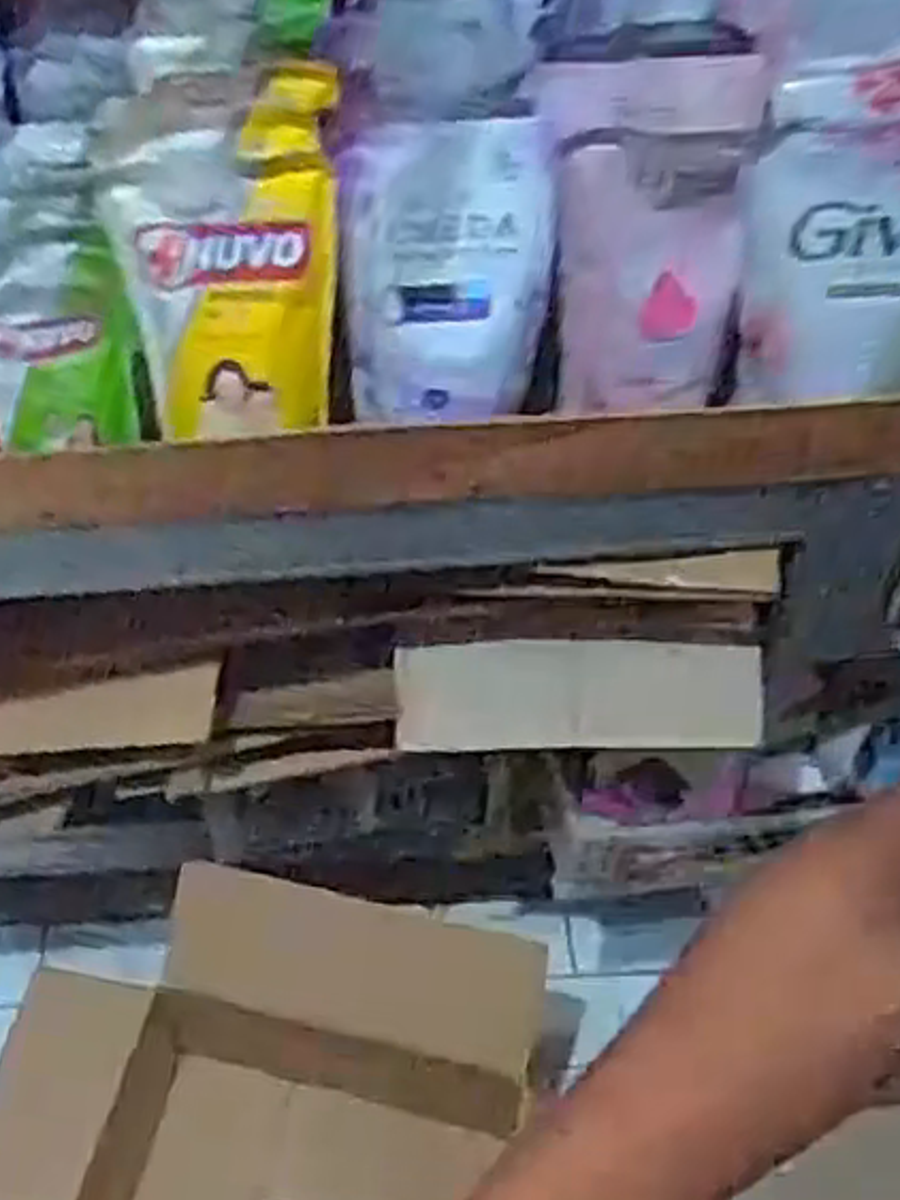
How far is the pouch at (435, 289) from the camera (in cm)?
83.1
